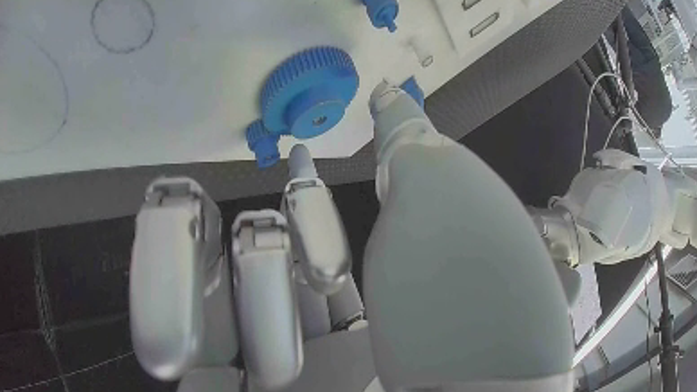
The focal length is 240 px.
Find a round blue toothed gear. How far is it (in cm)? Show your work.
Position in the image: (304, 96)
Edge pixels: (309, 49), (309, 137)
Span in the image = 137 - 49 = 88 px
True span ≈ 4.6 cm
Distance from the camera = focal length · true span / span in the image = 240 · 4.6 / 88 = 12.5 cm
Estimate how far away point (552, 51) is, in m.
0.298
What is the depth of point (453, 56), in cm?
19.8
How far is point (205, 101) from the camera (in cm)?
10.6
